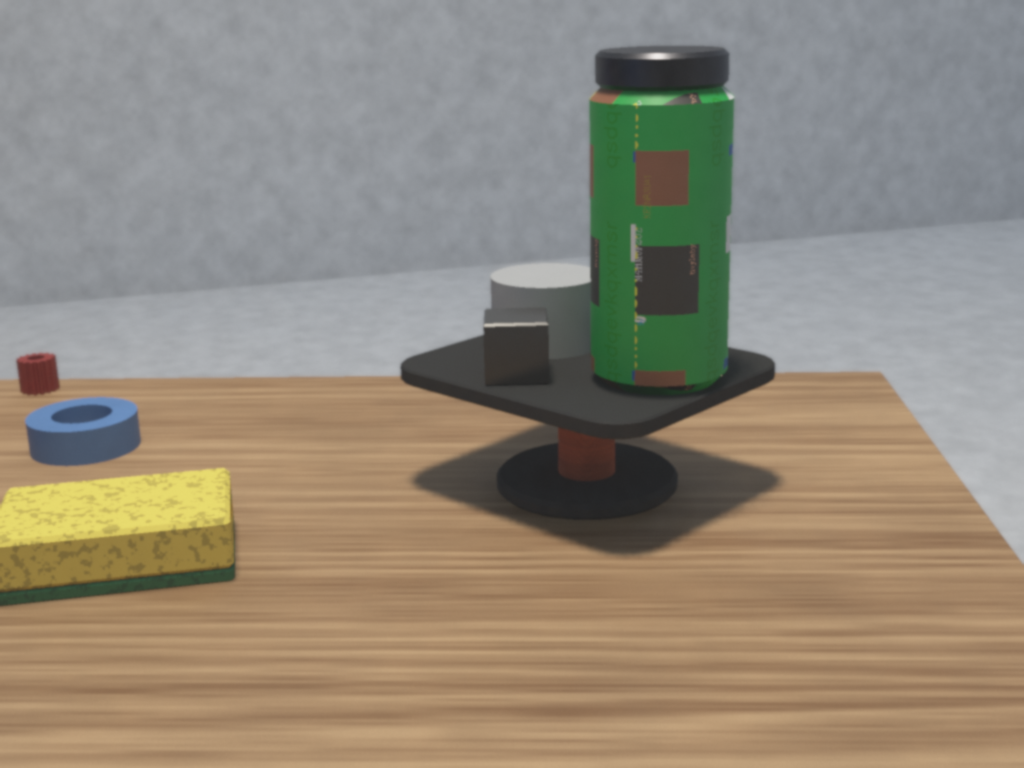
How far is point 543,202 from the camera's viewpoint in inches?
159.86

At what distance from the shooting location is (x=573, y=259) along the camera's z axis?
411.8cm

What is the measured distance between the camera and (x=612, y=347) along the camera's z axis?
0.579 m

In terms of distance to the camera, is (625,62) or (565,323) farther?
(565,323)

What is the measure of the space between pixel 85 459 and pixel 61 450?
1.3 centimetres

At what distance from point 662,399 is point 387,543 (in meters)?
0.138

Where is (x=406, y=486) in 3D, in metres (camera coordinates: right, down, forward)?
(-0.052, 0.051, 0.657)

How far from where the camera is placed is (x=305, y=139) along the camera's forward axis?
12.480 feet

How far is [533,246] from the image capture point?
4.092 m

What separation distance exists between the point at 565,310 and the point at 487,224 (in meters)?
3.429

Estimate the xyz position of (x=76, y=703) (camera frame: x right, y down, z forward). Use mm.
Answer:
(-154, 113, 469)

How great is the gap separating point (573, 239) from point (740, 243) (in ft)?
1.874

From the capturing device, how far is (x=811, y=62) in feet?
13.711

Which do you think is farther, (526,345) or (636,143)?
(526,345)

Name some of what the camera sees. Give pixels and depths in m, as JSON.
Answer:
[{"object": "block", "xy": [516, 346], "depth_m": 0.593}, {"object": "gear", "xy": [38, 373], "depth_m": 0.810}]

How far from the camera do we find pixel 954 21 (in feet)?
14.040

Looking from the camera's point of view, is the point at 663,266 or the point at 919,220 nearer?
the point at 663,266

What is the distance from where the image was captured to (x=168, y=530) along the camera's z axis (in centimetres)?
54.7
